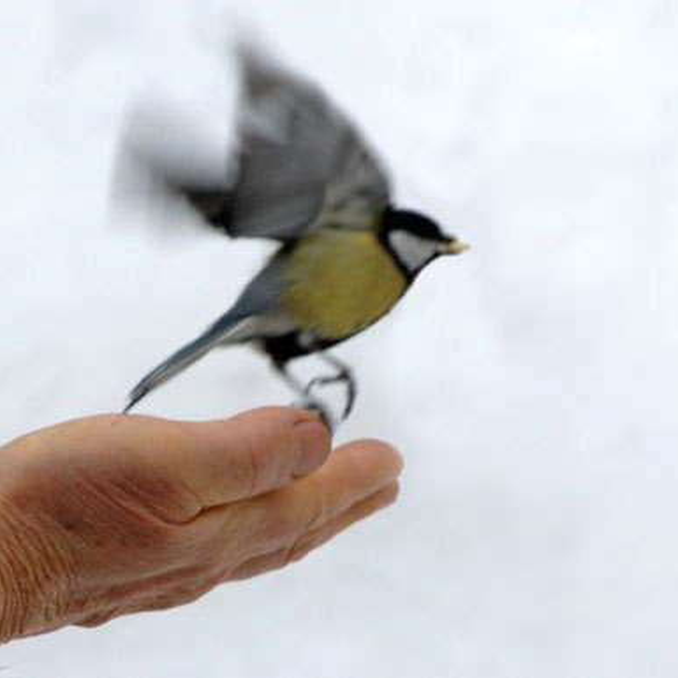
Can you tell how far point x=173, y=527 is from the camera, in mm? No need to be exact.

845 millimeters

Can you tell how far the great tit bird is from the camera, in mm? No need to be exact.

784 millimeters

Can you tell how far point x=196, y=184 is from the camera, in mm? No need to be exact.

774 millimeters

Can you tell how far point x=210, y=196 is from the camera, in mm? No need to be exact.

774 millimeters

